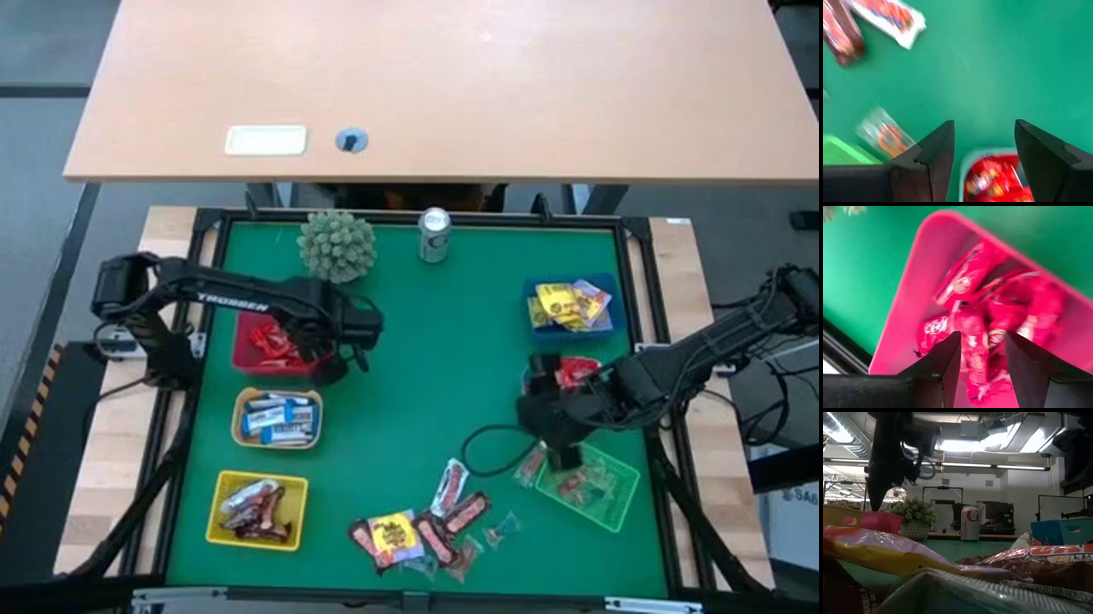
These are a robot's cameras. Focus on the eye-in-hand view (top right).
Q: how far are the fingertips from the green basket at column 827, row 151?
About 13.6cm.
